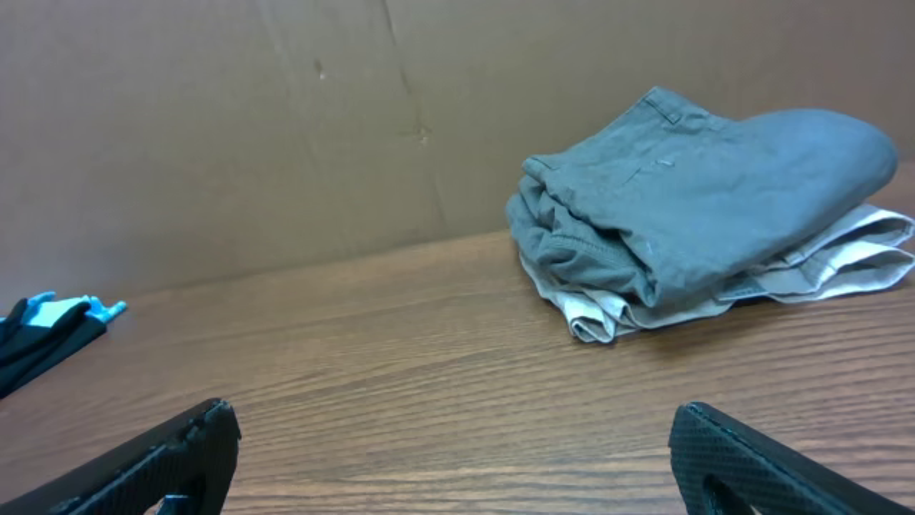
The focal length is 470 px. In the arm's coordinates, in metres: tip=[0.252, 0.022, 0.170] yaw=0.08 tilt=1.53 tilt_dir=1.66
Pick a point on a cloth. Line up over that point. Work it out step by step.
Cloth: pixel (649, 212)
Going straight down, the gripper lands: below the picture
Error right in the picture ≈ 0.139 m
Error up in the picture ≈ 0.282 m
Picture right, in the arm's axes = (cos(yaw), sin(yaw)) = (cos(0.08), sin(0.08)) = (0.997, 0.080)
Picture up, in the arm's axes = (-sin(yaw), cos(yaw)) = (-0.080, 0.997)
Move = error right × picture right + error up × picture up = 0.139 × (0.997, 0.080) + 0.282 × (-0.080, 0.997) = (0.116, 0.292) m
New position = tip + move = (0.252, 0.022) + (0.116, 0.292) = (0.368, 0.314) m
Distance to move = √(0.116² + 0.292²) = 0.314 m
Lined up to begin with (within 0.02 m)? 0.314 ≥ 0.02, so no
